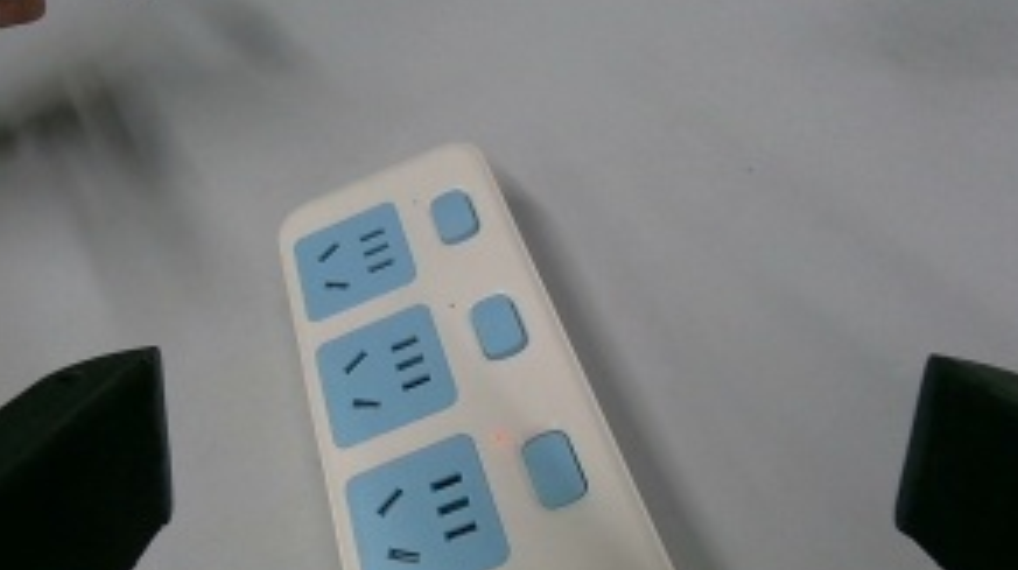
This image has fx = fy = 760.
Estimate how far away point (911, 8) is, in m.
0.256
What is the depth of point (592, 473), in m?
0.173
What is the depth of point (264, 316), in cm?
26.7
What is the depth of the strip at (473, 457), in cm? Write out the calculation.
True size ≈ 7.1 cm
Edge pixels: (328, 486), (609, 430)
Apparent size = √((609 − 328)² + (486 − 430)²) = 287 px
Distance = focal length × true size / apparent size = 760 × 7.1 / 287 = 18.8 cm
